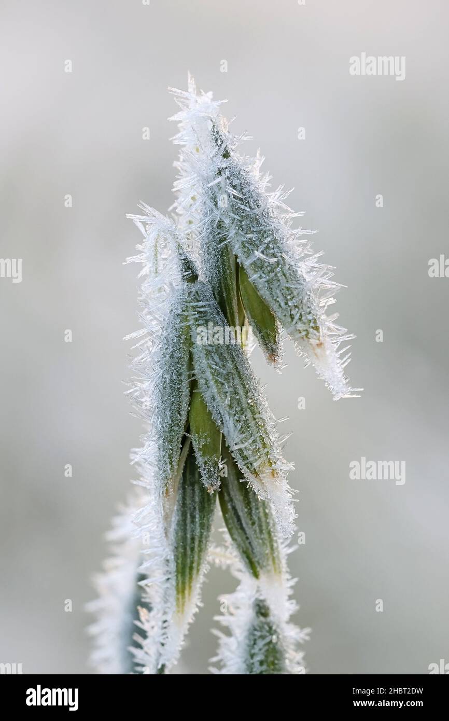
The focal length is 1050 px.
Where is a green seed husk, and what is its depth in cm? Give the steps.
Position in the image: (190, 530)
Opposite edges: (181, 614), (192, 445)
Apparent span = √((192 − 181)² + (614 − 445)²) = 169 px
Real span ≈ 1.7 cm
Depth = focal length × real span / apparent span = 1050 × 1.7 / 169 = 10.6 cm
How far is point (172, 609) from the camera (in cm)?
10.6
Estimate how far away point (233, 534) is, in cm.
10.8
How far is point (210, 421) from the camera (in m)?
0.102
